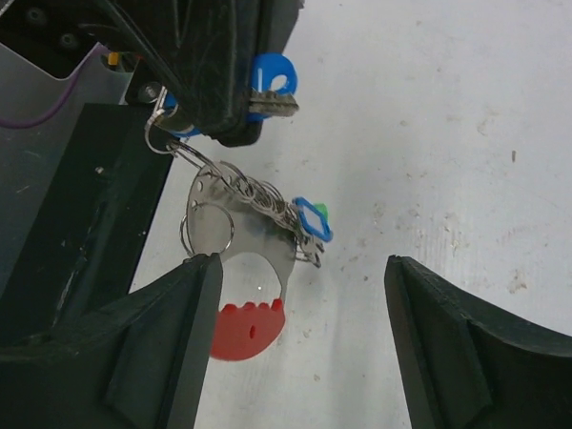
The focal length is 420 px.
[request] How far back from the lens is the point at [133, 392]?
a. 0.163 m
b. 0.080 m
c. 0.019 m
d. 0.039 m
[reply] b. 0.080 m
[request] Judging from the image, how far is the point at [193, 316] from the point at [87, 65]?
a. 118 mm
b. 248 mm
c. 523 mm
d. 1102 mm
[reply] c. 523 mm
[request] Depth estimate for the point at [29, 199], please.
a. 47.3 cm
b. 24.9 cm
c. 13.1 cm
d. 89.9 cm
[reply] a. 47.3 cm
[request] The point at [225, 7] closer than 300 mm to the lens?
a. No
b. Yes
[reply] b. Yes
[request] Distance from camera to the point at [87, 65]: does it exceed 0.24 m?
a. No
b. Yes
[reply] b. Yes
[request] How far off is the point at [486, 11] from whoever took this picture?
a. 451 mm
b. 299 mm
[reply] a. 451 mm
